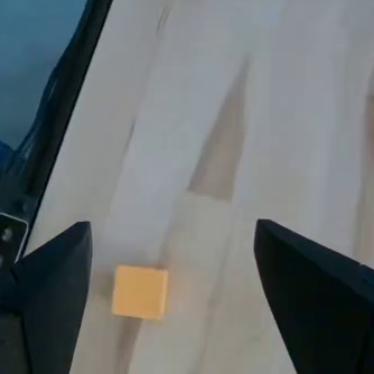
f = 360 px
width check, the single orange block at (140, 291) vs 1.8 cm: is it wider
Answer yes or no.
yes

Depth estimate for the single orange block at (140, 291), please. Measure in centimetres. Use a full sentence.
The single orange block at (140, 291) is at a depth of 22 cm.

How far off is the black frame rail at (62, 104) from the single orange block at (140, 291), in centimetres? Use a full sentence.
Measured in 3D, the distance from the single orange block at (140, 291) to the black frame rail at (62, 104) is 16 cm.

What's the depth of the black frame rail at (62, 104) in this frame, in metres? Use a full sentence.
The range from the camera to the black frame rail at (62, 104) is 0.29 m.

